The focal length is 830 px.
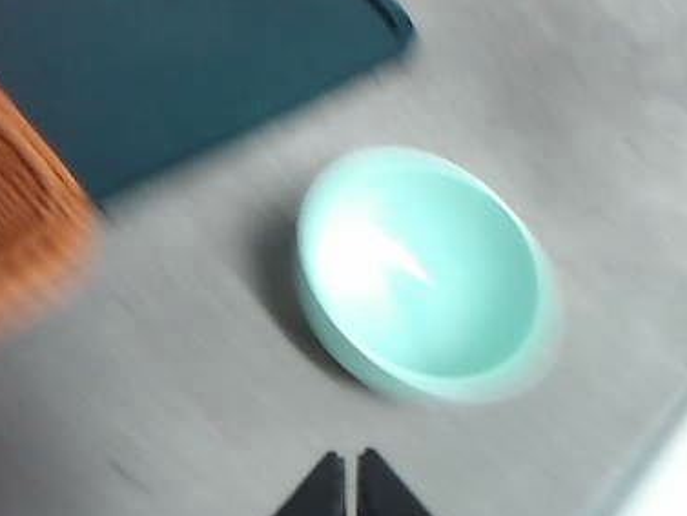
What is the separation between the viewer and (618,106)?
0.571 metres

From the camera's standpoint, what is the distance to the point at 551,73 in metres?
0.565

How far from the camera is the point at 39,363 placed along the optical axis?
1.143 feet

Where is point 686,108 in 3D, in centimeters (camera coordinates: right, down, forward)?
(24.6, -10.7, 59.6)

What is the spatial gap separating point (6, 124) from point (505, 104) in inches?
12.50

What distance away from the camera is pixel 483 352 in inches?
15.83

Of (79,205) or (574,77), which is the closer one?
(79,205)

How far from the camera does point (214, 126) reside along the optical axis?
0.438 metres

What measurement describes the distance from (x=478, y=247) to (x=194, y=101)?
169 millimetres

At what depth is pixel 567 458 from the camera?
0.414 metres

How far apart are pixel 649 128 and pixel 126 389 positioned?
40.0 centimetres

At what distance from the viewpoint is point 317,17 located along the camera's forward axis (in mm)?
509

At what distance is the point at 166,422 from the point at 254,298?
7.6cm

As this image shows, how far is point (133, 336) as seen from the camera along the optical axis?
36.9cm

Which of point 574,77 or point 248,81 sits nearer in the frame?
point 248,81

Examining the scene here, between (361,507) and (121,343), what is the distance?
280 millimetres

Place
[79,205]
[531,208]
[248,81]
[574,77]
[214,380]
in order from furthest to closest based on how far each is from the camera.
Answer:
[574,77], [531,208], [248,81], [214,380], [79,205]

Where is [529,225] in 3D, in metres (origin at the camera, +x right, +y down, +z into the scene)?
(0.110, -0.019, 0.488)

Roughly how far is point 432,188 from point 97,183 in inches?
6.63

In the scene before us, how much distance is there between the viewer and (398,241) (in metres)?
0.447

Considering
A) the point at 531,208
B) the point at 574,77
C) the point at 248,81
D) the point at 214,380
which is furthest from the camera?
the point at 574,77

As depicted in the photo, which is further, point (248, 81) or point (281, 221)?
point (248, 81)

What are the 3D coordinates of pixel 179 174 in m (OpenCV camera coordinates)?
(-0.083, -0.042, 0.421)
